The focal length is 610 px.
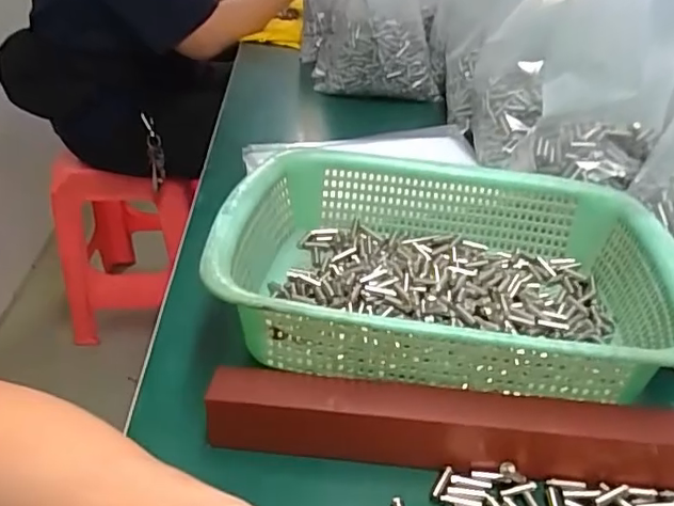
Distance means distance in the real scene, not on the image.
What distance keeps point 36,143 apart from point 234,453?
3.761 ft

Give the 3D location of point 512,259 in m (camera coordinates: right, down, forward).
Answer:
(0.144, 0.006, 0.490)

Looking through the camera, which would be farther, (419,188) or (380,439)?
(419,188)

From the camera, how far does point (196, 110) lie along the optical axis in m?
1.175

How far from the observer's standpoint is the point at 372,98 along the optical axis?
2.860 ft

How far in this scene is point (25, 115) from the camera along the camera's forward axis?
123.1 cm

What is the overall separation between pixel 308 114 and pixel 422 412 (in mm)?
654

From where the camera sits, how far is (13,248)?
1441 mm

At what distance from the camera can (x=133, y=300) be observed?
1.478 meters

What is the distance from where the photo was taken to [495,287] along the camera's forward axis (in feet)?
1.422

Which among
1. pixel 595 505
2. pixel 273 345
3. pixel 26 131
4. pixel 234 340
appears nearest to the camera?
pixel 595 505

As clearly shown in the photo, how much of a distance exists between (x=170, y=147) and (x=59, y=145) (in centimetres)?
23.2

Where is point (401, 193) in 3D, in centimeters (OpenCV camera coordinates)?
(5.4, -5.0, 50.5)

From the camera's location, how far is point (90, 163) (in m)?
1.321

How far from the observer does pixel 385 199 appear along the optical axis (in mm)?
509

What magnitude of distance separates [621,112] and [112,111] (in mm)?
990

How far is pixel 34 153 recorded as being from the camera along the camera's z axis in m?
1.300

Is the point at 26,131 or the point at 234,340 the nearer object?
the point at 234,340

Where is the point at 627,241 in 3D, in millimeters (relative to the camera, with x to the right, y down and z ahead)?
(216, -8, 441)

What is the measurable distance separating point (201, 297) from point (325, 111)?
1.714 ft

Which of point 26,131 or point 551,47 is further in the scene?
point 26,131

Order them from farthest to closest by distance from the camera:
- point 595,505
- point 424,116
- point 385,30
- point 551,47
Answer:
point 424,116 > point 385,30 > point 551,47 > point 595,505

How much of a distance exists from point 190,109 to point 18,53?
1.087ft
